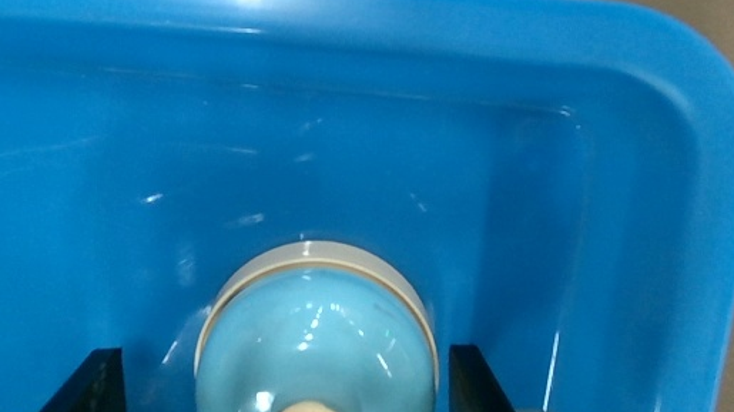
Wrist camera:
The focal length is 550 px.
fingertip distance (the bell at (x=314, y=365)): 45 millimeters
